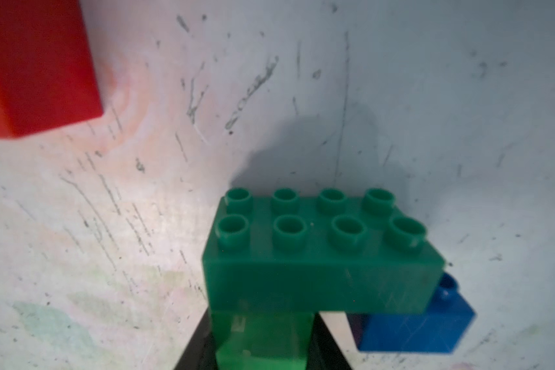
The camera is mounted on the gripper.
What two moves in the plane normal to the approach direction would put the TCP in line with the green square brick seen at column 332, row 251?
Right: 2.1 centimeters; up: 4.4 centimeters.
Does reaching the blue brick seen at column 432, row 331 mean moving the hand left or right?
Right.
